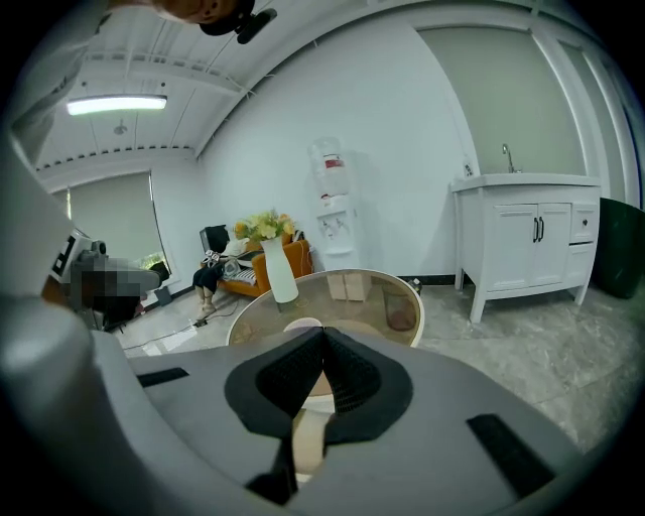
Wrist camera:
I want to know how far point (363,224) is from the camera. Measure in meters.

roughly 1.31 meters

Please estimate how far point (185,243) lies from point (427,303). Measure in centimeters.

roughly 382 centimeters

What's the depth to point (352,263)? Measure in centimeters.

roughly 112 centimeters

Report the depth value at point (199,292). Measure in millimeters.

roughly 1497 millimeters

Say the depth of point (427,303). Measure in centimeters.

roughly 97 centimeters

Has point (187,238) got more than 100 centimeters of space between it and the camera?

yes

